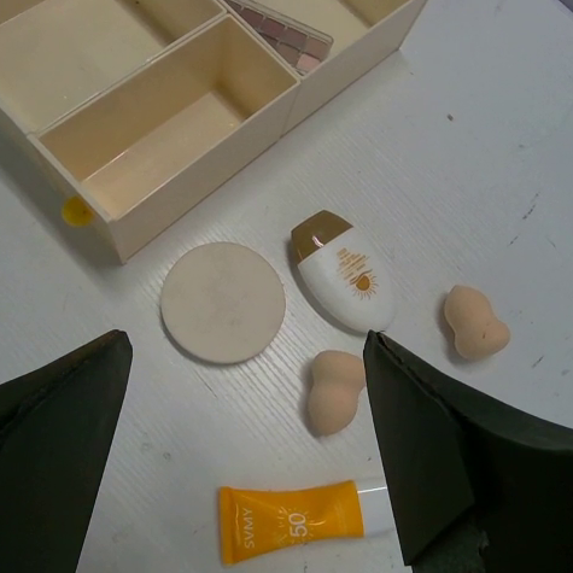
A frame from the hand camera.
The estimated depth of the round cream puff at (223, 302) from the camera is 33.5 cm.
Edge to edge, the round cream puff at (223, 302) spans 8.7 cm.
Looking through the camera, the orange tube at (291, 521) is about 28.7 cm away.
